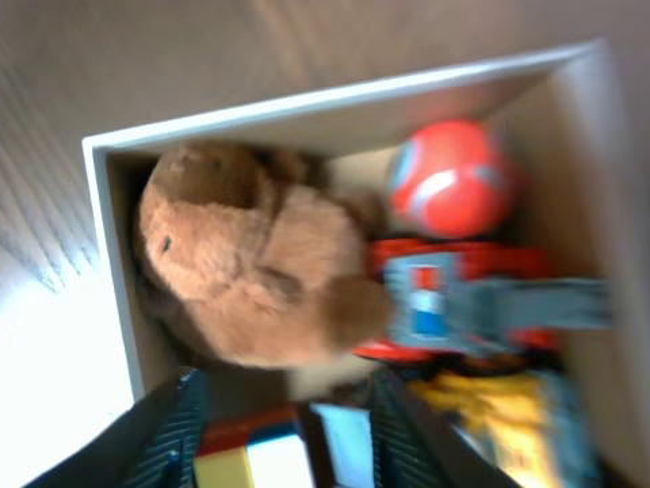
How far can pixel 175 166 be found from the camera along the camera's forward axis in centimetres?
16.1

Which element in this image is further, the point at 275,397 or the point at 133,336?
the point at 275,397

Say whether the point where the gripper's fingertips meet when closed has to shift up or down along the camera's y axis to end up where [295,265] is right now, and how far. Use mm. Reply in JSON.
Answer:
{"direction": "up", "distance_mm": 26}

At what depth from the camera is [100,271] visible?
23.6 cm

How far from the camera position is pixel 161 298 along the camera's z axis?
170 millimetres

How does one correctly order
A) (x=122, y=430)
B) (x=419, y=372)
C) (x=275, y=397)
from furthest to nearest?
(x=275, y=397) → (x=419, y=372) → (x=122, y=430)

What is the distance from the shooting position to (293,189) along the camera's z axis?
183 mm

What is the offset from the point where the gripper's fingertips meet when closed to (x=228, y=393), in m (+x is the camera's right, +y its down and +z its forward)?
(-0.044, 0.048, 0.145)

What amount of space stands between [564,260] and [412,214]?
2.64 inches

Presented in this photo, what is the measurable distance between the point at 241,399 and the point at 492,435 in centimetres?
12.6

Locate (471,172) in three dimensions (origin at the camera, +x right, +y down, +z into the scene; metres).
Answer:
(0.063, -0.031, 0.198)

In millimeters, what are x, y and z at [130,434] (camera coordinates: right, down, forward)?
(-31, 30, 67)

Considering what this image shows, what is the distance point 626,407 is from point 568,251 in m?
0.065

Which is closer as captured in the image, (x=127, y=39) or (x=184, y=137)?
(x=184, y=137)

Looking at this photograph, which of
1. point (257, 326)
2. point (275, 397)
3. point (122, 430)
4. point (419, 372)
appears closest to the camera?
point (122, 430)

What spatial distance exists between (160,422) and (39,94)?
0.795 ft

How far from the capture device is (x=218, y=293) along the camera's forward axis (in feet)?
0.553

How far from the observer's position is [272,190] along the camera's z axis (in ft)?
0.582

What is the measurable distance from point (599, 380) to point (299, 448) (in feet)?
0.422

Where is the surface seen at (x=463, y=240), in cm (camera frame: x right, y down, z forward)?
(6.2, -0.2, 20.7)

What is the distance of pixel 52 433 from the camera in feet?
0.748

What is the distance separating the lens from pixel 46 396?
0.229 m

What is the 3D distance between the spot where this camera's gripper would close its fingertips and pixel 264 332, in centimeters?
7.9

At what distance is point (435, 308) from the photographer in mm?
180

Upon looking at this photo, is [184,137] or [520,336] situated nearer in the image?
[184,137]

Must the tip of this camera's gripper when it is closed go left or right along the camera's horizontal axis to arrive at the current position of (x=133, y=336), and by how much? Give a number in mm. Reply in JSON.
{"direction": "left", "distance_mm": 59}

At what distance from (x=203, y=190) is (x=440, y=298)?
102 millimetres
